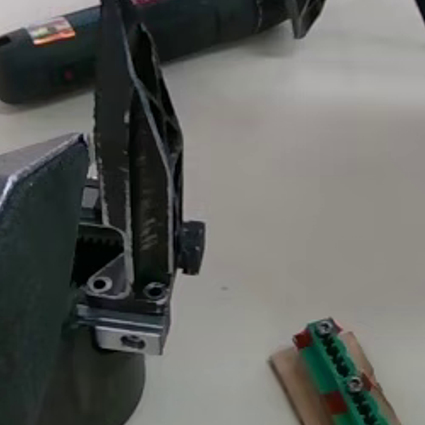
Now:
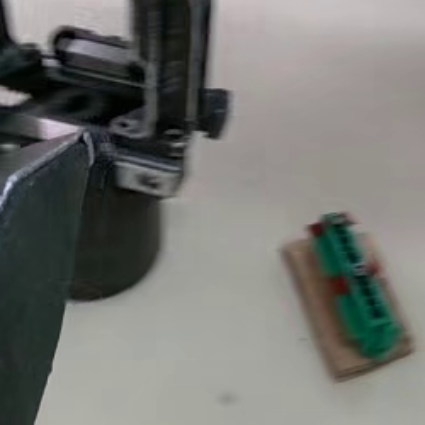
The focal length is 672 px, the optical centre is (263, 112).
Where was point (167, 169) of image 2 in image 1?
[150, 328]
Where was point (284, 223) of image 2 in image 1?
[271, 332]
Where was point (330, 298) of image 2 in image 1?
[325, 414]
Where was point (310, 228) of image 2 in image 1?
[297, 339]
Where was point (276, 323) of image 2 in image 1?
out of view
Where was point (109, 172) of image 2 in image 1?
[90, 336]
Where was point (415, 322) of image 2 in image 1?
out of view
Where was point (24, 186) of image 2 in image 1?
on the gripper
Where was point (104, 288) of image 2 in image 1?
out of view
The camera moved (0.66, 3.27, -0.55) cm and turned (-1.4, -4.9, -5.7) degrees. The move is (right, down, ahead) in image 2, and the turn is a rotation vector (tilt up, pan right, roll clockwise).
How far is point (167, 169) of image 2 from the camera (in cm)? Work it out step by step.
In image 1: (150, 328)
Lens distortion: small
With the camera's turn undone = (150, 328) rotated by (1.4, 4.9, 5.7) degrees = (189, 298)
Disparity in y = 298 - 169 = 129 px
Pixels from centre = 298 - 112 = 186 px
Depth = (focal length × move down - pixels from centre × move ahead) / disparity = (672 × 3.27 - 186 × (-0.55)) / 129 = (2197.44 - (-102.3)) / 129 = 2299.74 / 129 = 17.8 cm
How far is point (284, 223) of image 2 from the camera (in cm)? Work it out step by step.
In image 1: (271, 332)
Lens distortion: small
With the camera's turn undone = (271, 332) rotated by (1.4, 4.9, 5.7) degrees = (307, 317)
Disparity in y = 317 - 223 = 94 px
Pixels from centre = 317 - 112 = 205 px
Depth = (focal length × move down - pixels from centre × move ahead) / disparity = (672 × 3.27 - 205 × (-0.55)) / 94 = (2197.44 - (-112.75)) / 94 = 2310.19 / 94 = 24.6 cm
